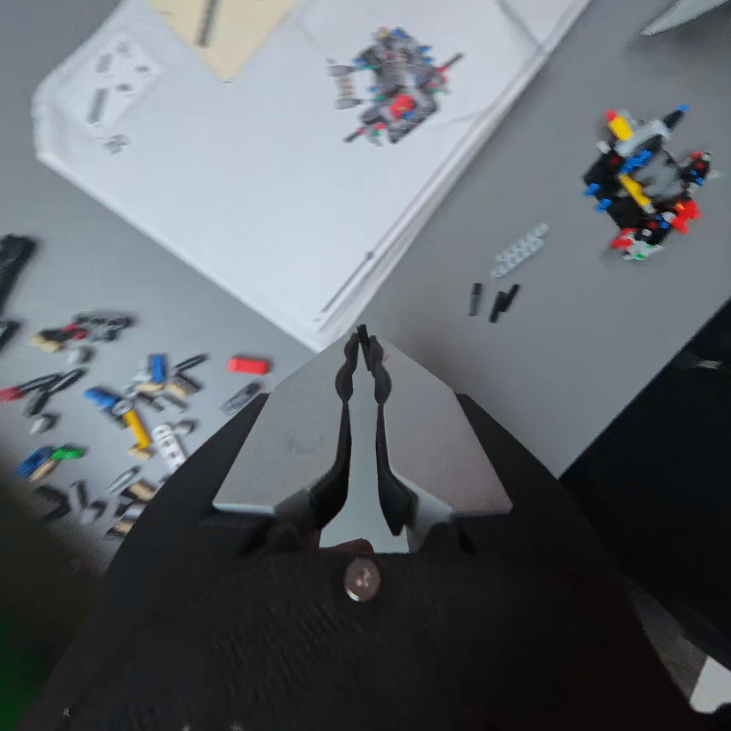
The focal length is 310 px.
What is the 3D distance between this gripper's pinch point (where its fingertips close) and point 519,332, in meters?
0.153

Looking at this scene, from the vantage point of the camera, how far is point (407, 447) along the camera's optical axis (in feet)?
0.255

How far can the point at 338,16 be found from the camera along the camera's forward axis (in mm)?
186

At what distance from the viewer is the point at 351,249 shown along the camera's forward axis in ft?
0.666

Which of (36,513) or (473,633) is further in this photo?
(36,513)

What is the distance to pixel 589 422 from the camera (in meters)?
0.266

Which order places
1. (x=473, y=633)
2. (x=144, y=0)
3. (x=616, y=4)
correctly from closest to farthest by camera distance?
(x=473, y=633), (x=144, y=0), (x=616, y=4)

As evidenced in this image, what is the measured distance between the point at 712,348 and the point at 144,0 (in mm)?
531

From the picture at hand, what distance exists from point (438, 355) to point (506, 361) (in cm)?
6.0

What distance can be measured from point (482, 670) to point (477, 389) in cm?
21.2

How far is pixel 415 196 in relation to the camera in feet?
0.667

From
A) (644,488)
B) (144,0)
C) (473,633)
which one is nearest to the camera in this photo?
(473,633)

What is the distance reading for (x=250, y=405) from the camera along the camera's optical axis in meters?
0.091

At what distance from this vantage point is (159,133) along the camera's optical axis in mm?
175

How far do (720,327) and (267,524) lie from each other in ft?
1.517

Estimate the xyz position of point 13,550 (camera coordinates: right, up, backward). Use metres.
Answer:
(-0.201, -0.106, -0.175)

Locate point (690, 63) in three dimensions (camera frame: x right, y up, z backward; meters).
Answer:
(0.273, 0.254, -0.258)

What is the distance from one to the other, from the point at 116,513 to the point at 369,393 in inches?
6.64

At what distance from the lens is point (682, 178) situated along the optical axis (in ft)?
0.788

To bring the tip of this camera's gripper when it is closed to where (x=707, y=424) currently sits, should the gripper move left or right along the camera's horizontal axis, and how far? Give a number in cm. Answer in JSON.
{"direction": "right", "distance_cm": 33.0}

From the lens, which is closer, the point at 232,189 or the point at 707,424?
the point at 232,189

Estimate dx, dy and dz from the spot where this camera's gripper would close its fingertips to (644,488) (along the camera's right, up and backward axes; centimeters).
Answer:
(29.4, -14.4, -17.1)

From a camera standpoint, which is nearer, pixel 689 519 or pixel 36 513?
pixel 36 513

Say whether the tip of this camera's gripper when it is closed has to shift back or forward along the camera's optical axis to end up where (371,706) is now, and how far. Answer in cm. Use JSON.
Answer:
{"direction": "back", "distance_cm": 11.4}

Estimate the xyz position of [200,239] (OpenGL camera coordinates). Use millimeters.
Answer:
(-100, 76, -185)

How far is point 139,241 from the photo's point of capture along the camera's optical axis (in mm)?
178

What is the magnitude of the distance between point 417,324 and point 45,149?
233 mm
